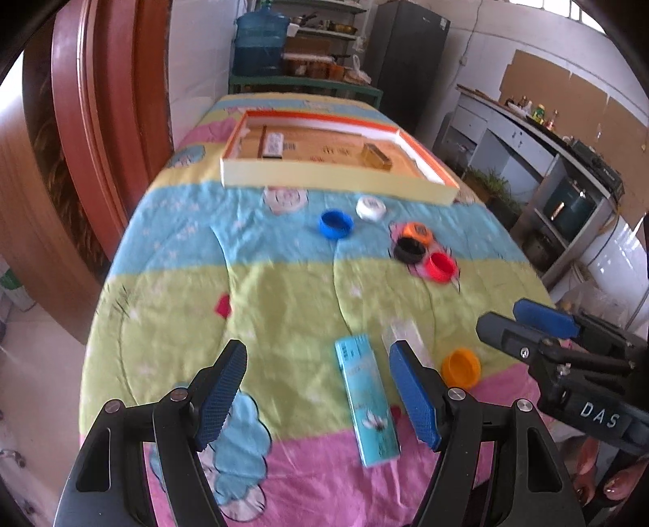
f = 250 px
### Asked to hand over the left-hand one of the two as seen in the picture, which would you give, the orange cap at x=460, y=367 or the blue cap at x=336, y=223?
the blue cap

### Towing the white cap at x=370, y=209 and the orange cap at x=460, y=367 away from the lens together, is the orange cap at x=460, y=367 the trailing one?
yes

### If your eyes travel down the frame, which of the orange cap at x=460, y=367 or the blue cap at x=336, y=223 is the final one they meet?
the orange cap

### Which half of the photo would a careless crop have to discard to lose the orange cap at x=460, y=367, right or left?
right

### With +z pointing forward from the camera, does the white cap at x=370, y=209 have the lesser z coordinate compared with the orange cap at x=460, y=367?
no

